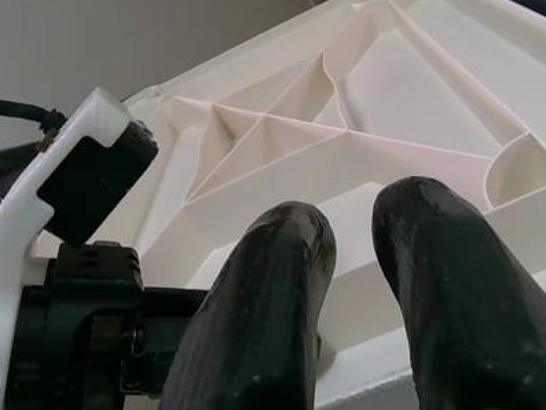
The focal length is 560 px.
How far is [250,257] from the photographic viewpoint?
0.245ft

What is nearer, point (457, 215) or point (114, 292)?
point (457, 215)

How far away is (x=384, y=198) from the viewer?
9.4 centimetres

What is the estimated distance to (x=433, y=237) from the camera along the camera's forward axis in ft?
0.24

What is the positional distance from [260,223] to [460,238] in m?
0.03

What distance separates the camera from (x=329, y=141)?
0.29 meters

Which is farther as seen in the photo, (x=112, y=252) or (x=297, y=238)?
(x=112, y=252)

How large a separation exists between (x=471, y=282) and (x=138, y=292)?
0.14 metres

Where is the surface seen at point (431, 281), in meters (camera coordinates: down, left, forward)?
(0.009, -0.019, 0.068)

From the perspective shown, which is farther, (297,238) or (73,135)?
(73,135)

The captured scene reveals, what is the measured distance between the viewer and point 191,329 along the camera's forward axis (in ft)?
0.23

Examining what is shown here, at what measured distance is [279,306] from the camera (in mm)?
67

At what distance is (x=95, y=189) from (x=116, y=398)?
6.5cm

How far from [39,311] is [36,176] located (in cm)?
4.1

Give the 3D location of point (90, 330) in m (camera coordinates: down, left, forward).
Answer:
(0.038, 0.056, 0.177)

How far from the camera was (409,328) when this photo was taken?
0.07 m

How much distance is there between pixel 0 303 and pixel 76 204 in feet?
0.12

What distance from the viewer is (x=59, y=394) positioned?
17.6cm

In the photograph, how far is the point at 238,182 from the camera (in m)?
0.31

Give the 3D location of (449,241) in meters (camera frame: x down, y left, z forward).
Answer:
(0.005, -0.023, 0.071)

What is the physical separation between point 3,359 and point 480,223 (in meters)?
0.15
